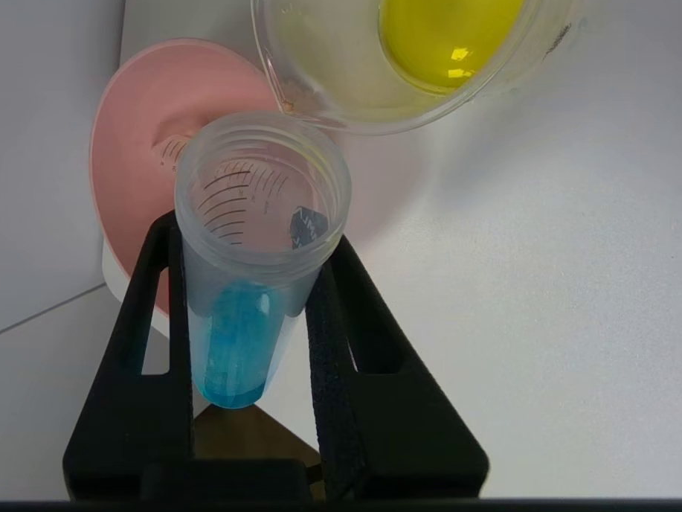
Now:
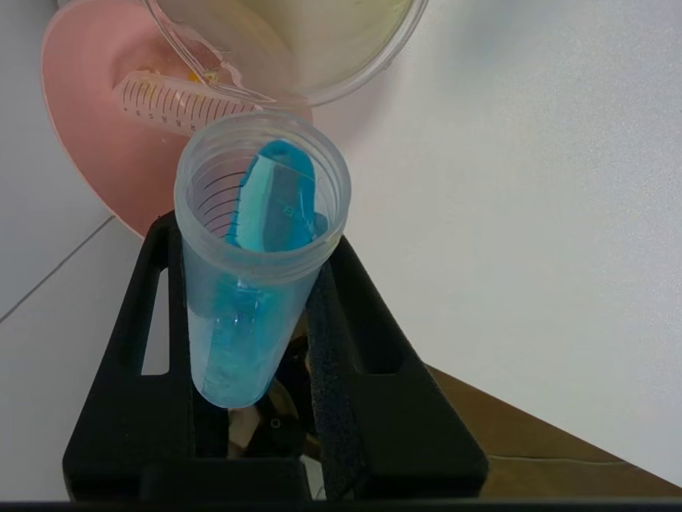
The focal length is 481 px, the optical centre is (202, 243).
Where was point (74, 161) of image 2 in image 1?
[98, 202]
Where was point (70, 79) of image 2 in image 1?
[120, 125]
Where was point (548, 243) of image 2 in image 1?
[544, 373]
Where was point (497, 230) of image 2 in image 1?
[494, 353]
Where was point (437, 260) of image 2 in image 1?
hidden
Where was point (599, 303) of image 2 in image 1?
[593, 448]
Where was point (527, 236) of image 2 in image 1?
[524, 362]
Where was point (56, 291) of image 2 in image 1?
[20, 348]
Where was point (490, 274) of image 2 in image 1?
[482, 403]
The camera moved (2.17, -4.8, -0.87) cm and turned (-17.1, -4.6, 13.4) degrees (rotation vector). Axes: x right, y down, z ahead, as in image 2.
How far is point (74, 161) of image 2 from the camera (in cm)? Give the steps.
In image 1: (98, 202)
Lens distortion: small
Without the rotation = (98, 202) rotated by (17.1, 4.6, -13.4) degrees = (108, 75)
Disparity in y = 75 - 161 = -86 px
Pixels from centre = 75 - 243 = -168 px
Depth = (focal length * move down - pixels from centre * move ahead) / disparity = (481 * (-4.8) - (-168) * (-0.87)) / (-86) = (-2308.8 - 146.16) / (-86) = -2454.96 / (-86) = 28.5 cm
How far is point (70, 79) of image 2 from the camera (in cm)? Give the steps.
In image 1: (120, 125)
Lens distortion: small
Without the rotation = (120, 125) rotated by (17.1, 4.6, -13.4) degrees = (106, -19)
Disparity in y = -19 - 79 = -98 px
Pixels from centre = -19 - 243 = -262 px
Depth = (focal length * move down - pixels from centre * move ahead) / disparity = (481 * (-4.8) - (-262) * (-0.87)) / (-98) = (-2308.8 - 227.94) / (-98) = -2536.74 / (-98) = 25.9 cm
